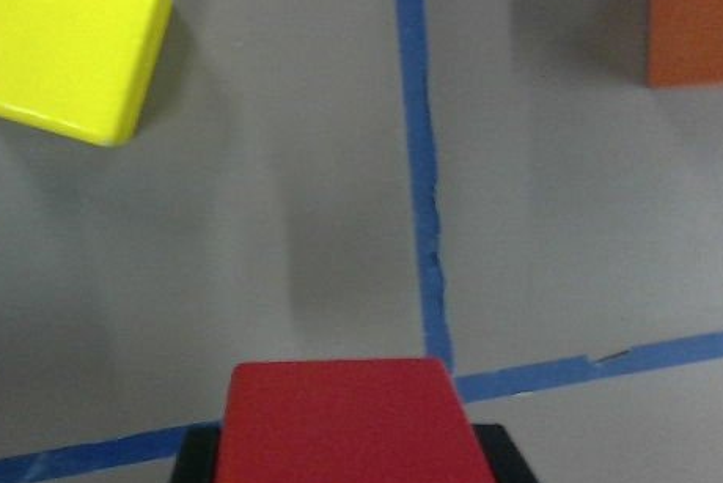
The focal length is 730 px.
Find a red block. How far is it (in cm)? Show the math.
Location: (352, 475)
Endpoints: (217, 468), (488, 468)
Size in pixels = 488 − 217 = 271 px
True size ≈ 4.4 cm
Distance from the camera = focal length × true size / size in pixels = 730 × 4.4 / 271 = 11.9 cm
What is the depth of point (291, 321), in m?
0.246
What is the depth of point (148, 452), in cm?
24.4
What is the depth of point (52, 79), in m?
0.183
